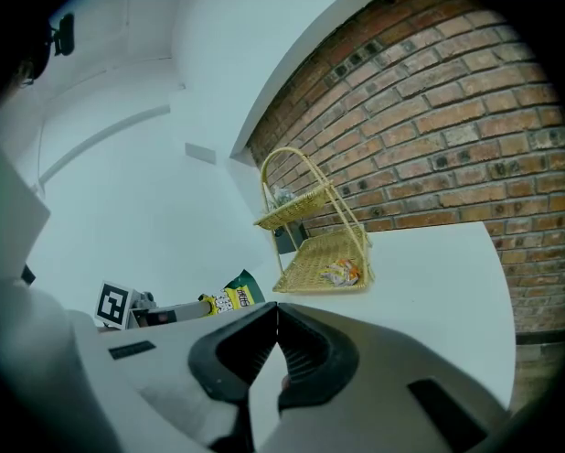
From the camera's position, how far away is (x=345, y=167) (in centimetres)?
50.8

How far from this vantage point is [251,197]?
0.886 meters

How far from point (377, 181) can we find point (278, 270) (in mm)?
508

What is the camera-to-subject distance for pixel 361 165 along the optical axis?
457mm

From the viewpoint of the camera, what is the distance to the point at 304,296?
1.062 ft

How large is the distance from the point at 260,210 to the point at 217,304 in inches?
28.77

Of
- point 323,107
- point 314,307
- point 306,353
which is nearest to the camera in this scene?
point 306,353

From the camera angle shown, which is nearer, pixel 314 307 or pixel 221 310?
pixel 221 310

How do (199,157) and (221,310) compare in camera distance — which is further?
(199,157)

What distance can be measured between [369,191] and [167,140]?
1.247m

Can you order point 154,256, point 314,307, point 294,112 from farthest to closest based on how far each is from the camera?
point 154,256 > point 294,112 > point 314,307

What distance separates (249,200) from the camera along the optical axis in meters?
0.875

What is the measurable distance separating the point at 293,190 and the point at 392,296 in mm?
688

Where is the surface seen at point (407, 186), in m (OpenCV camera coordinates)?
(0.419, -0.140, 0.368)

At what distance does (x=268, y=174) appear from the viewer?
87.8 cm

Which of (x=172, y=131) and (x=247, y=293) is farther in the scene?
(x=172, y=131)

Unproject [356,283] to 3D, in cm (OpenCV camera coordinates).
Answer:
(13.7, 10.4, 22.8)

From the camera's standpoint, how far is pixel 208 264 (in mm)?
763

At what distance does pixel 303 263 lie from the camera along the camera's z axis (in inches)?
16.88

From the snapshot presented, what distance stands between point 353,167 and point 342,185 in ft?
0.291

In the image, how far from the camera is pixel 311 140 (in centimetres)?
55.5

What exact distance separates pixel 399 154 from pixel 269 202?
539 millimetres

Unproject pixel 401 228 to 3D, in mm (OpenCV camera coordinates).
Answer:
(457, 2, 437)
